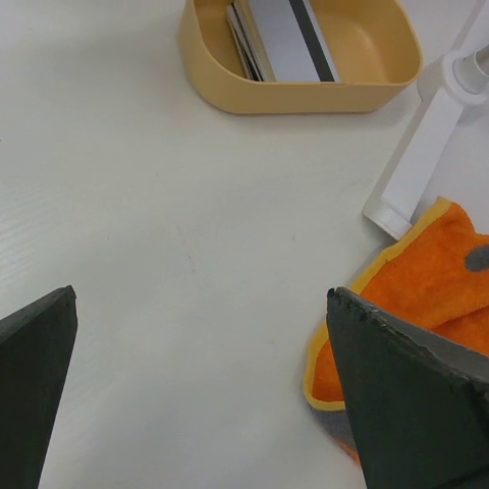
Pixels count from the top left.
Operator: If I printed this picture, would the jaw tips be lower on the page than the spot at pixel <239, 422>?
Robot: no
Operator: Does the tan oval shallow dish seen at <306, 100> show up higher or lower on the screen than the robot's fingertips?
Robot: higher
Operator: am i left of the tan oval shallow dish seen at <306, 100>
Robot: yes
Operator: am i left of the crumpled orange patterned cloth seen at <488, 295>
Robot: yes
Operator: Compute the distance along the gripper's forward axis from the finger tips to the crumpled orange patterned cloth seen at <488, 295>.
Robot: about 8.1cm
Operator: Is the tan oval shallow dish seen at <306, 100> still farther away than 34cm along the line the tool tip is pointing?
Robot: no
